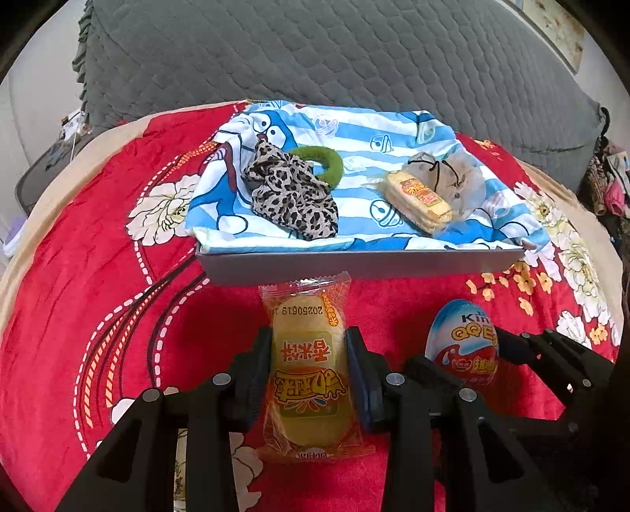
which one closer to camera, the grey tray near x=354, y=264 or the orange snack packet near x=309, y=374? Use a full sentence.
Looking at the grey tray near x=354, y=264 and the orange snack packet near x=309, y=374, what sits nearer the lens is the orange snack packet.
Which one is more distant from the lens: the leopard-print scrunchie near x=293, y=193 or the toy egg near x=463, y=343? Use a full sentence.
Depth comparison of the leopard-print scrunchie near x=293, y=193 and the toy egg near x=463, y=343: the farther is the leopard-print scrunchie.
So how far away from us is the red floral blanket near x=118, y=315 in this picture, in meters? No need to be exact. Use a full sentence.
The estimated depth of the red floral blanket near x=118, y=315 from the camera is 0.13 m.
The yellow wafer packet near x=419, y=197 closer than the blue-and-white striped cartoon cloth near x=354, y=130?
yep
